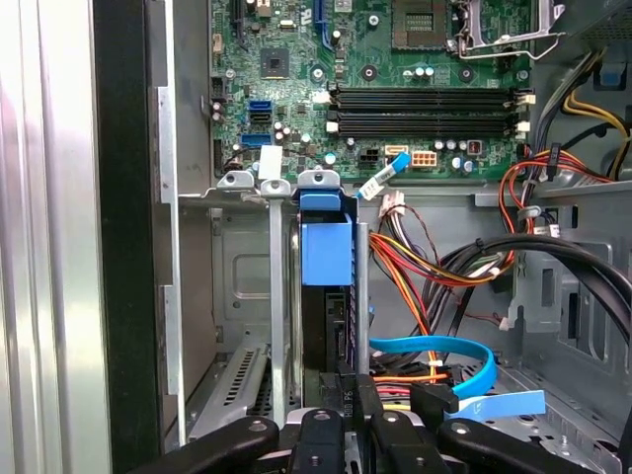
How far away from the viewer does the disk near [331, 297] sit?
A. 519 mm
B. 296 mm
C. 169 mm
C
What distance is the point at [320, 433] from the camera at?
A. 206 mm
B. 102 mm
B
Can you see whether the point at [496, 151] or the point at [615, 331] is farther from the camera?
A. the point at [496, 151]
B. the point at [615, 331]
A
Taking depth into account, what's the distance between the disk near [331, 297] and the point at [217, 252]?
A. 374 mm
B. 171 mm
B
Estimate the distance from the camera to the point at [294, 85].
A. 171 mm
B. 514 mm
C. 296 mm
D. 893 mm
C
